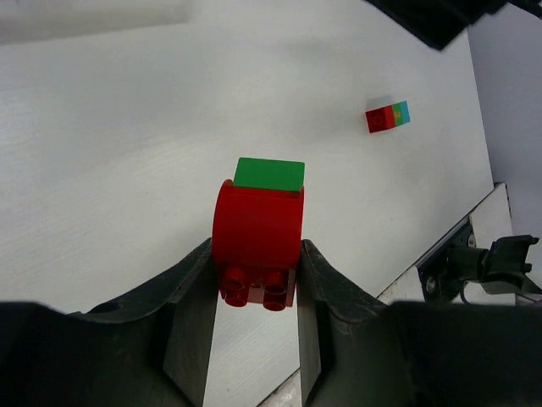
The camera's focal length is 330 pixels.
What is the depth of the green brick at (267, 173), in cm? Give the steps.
Real span ≈ 3.1 cm
Endpoints: (235, 171), (303, 177)
Span in the image = √((303 - 235)² + (177 - 171)²) = 68 px
Depth = focal length · real span / span in the image = 330 · 3.1 / 68 = 15.0 cm
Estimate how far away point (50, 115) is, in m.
0.26
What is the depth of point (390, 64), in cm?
50.8
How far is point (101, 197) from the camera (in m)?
0.28
